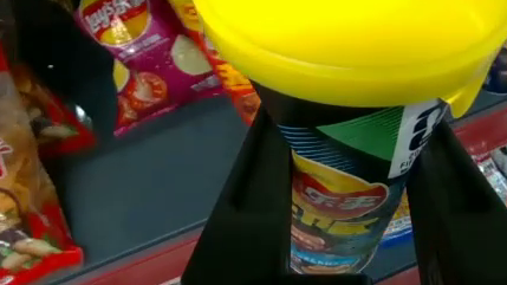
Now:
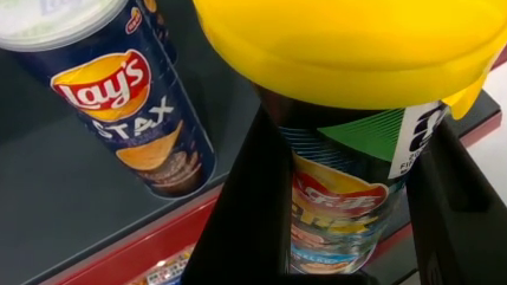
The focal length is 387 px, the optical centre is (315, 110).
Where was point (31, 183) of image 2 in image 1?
hidden
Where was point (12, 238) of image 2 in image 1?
hidden
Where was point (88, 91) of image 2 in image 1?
out of view
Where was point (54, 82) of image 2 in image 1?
out of view
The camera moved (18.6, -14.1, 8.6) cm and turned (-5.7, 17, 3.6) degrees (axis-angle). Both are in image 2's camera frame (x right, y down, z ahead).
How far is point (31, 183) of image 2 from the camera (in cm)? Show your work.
In image 1: hidden, so can't triangulate
Depth by eye ≈ 33.9 cm
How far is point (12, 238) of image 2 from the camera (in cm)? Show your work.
In image 1: hidden, so can't triangulate
Depth by eye ≈ 31.4 cm
